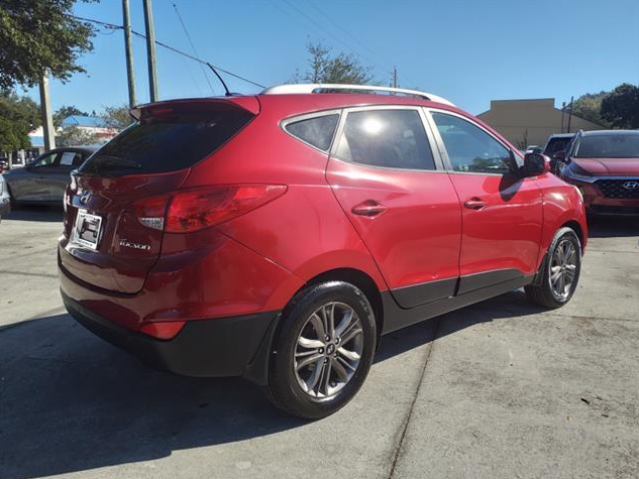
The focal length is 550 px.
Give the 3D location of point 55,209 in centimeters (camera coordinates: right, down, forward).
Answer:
(-593, -68, 1232)

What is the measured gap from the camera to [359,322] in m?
3.09

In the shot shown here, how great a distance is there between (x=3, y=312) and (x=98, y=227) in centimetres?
283

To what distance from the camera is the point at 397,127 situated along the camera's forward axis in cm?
344

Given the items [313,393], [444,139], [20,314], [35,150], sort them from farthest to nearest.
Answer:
[35,150]
[20,314]
[444,139]
[313,393]

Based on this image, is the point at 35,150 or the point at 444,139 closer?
the point at 444,139

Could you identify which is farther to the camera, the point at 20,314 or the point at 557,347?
the point at 20,314

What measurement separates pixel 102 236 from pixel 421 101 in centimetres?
223

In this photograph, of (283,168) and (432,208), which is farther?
(432,208)

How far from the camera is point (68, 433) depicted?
3013 millimetres

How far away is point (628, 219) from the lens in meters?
9.04

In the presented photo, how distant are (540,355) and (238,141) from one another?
260 centimetres

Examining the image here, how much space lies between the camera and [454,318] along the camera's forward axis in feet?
15.3

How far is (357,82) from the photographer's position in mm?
30697

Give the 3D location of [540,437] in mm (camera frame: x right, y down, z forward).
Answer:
(1132, 1013, 2811)

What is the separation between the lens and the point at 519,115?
73977mm

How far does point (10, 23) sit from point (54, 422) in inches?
519

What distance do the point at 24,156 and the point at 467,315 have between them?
79.0m

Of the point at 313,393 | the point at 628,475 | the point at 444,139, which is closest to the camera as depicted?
the point at 628,475

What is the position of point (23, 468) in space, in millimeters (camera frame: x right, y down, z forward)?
(-1461, 1132, 2711)

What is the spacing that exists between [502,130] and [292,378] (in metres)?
78.2

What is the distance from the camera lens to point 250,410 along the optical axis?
10.4 ft

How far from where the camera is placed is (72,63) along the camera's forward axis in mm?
15959
